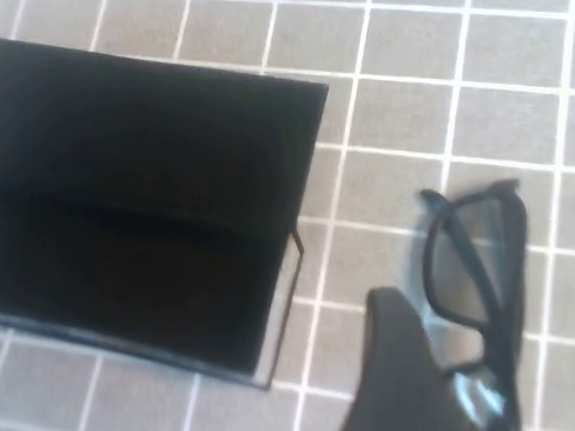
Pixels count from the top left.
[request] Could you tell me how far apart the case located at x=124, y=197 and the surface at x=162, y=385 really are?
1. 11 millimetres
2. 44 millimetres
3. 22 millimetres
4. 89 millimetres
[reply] 4
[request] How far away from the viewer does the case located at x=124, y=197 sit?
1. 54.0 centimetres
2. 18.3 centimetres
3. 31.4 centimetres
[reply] 3
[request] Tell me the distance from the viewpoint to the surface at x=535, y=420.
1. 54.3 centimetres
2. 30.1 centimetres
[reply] 2
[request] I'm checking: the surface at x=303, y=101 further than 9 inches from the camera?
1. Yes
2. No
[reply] 1
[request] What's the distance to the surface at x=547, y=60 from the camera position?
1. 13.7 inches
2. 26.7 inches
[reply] 1
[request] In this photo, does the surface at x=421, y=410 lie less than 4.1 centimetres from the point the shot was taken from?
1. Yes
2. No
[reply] 2
